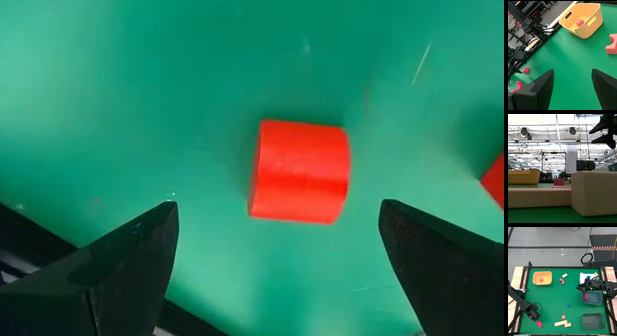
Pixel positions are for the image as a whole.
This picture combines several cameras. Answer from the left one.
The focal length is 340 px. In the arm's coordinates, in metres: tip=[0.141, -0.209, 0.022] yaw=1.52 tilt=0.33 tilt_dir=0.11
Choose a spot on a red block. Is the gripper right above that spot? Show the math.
Red block: at (298, 171)
Where the gripper would land: (276, 213)
Offset right in the image ≈ 0.006 m
Offset up in the image ≈ 0.015 m
Image right, in the arm's axes = (cos(yaw), sin(yaw)) = (cos(1.52), sin(1.52)) = (0.051, 0.999)
Image up, in the arm's axes = (-sin(yaw), cos(yaw)) = (-0.999, 0.051)
Move = offset right × image right + offset up × image up = 0.006 × (0.051, 0.999) + 0.015 × (-0.999, 0.051) = (-0.015, 0.007) m
Goal = tip + move = (0.141, -0.209) + (-0.015, 0.007) = (0.126, -0.202) m
Distance to move = √((-0.015)² + 0.007²) = 0.017 m
Lined up (within 0.02 m)? 0.017 < 0.02, so yes
